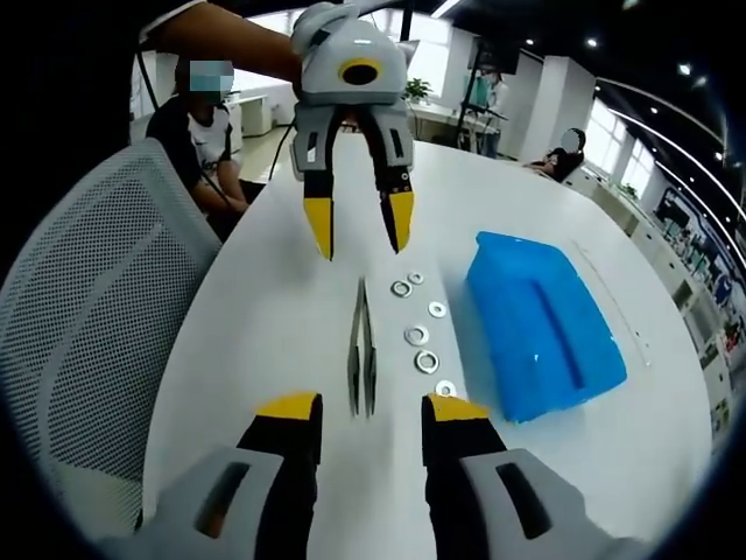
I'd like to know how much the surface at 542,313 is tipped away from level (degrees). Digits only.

3

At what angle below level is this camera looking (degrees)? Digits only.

45

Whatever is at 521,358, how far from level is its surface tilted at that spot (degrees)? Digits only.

86

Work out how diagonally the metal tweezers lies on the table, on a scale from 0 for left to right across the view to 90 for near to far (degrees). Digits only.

90

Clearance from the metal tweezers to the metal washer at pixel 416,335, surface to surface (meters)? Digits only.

0.025

